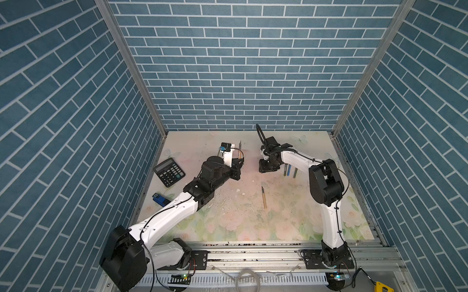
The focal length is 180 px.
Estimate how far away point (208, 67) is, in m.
0.919
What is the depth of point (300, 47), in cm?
84.7
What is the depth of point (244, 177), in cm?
102.5
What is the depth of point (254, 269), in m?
0.748
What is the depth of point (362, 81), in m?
0.962
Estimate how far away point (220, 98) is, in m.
1.059
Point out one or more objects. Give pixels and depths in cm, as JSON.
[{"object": "tan pen", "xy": [263, 193], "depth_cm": 95.0}, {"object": "blue stapler", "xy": [157, 198], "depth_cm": 90.0}, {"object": "black desk calculator", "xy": [168, 171], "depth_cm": 100.7}, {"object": "clear looped cable", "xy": [251, 271], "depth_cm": 74.0}, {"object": "aluminium base rail", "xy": [248, 264], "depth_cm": 74.6}]
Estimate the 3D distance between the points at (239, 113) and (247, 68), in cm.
29.4
